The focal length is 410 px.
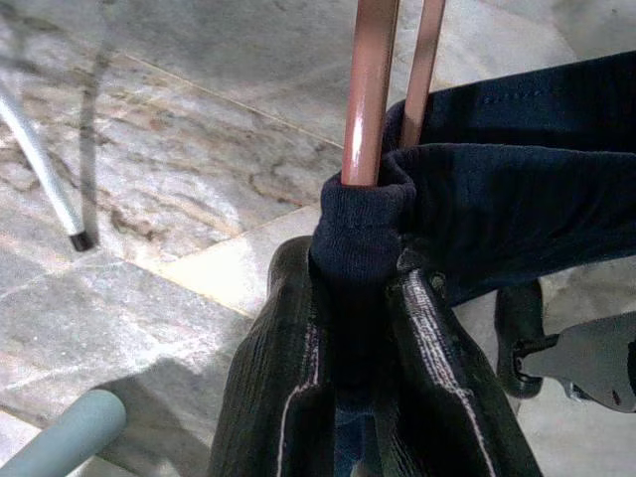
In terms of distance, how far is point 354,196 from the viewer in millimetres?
69

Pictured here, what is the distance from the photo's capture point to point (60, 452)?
0.542m

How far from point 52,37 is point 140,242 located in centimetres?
40.1

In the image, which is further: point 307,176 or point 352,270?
point 307,176

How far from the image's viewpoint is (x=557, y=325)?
2.248 ft

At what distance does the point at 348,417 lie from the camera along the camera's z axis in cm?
8.1

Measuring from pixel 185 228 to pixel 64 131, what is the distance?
0.276m

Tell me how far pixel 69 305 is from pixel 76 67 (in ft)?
1.369

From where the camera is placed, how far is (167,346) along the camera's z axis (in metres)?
0.666

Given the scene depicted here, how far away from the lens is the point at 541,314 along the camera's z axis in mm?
642

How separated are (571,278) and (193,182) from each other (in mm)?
678

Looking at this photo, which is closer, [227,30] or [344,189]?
[344,189]

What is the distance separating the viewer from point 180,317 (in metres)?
0.667

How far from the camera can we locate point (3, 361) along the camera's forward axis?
68.1 cm

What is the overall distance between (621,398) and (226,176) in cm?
59.8

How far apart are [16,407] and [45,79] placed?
1.879 feet

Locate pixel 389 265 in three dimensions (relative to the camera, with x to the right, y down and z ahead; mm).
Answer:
(12, 5, 71)

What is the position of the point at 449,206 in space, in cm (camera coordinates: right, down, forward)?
(3.7, -0.9, 11.3)

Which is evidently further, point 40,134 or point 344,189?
point 40,134

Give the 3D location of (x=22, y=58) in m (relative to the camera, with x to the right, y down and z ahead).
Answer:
(-0.523, -0.317, 0.699)

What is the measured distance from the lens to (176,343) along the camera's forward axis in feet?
2.182
